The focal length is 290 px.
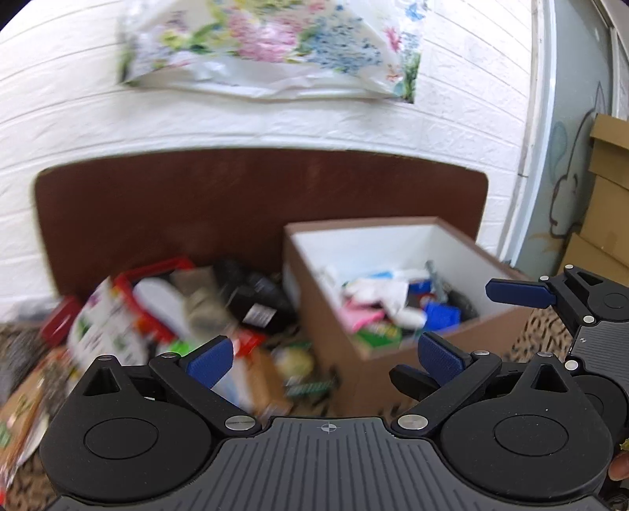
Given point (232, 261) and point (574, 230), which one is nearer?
point (232, 261)

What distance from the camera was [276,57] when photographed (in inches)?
12.38

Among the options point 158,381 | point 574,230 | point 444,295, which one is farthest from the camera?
point 574,230

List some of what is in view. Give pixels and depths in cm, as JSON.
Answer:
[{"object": "box", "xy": [326, 314], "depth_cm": 30.5}, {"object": "red basket", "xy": [146, 272], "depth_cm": 33.2}, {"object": "black packet", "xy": [258, 298], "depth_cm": 36.6}, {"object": "brown carton", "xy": [259, 377], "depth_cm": 29.4}, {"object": "brown headboard", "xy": [196, 204], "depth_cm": 38.6}, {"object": "white printed pouch", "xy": [104, 334], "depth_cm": 23.9}]

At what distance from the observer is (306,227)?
0.452 metres

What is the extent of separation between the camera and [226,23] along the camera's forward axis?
0.861 feet

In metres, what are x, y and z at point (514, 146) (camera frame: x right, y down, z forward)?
(0.512, -0.329, 0.628)

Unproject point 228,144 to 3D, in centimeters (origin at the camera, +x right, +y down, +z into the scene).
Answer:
(-14.2, -18.0, 38.6)

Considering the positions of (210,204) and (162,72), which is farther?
(210,204)

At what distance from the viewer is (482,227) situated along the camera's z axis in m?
0.709

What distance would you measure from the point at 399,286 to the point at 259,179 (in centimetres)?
26.9

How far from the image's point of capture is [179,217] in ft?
1.261

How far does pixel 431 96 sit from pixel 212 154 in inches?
16.39

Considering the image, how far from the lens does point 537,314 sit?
0.500 m

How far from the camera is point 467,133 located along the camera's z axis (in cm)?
54.7

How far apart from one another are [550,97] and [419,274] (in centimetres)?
68.1

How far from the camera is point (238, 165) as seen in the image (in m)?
0.384

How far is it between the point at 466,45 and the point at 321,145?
0.416 metres
